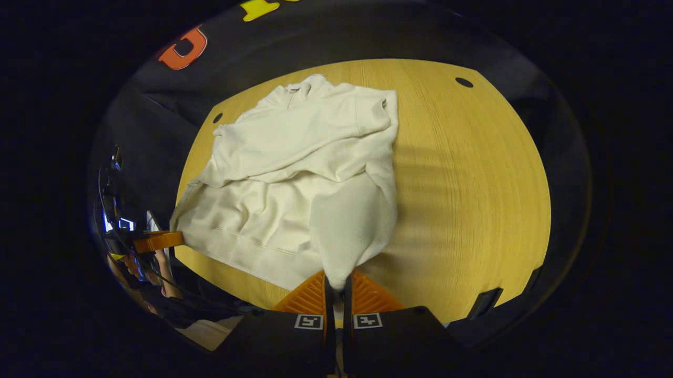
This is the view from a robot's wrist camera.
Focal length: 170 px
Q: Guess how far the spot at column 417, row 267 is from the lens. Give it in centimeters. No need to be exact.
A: 21 centimeters
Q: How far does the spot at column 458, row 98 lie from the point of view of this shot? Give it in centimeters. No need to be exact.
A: 26 centimeters
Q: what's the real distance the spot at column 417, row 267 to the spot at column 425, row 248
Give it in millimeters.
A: 35 millimeters
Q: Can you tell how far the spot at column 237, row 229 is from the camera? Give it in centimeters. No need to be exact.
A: 28 centimeters
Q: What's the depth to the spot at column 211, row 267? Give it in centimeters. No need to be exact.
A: 31 centimeters
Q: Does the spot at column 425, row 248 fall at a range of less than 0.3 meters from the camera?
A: Yes
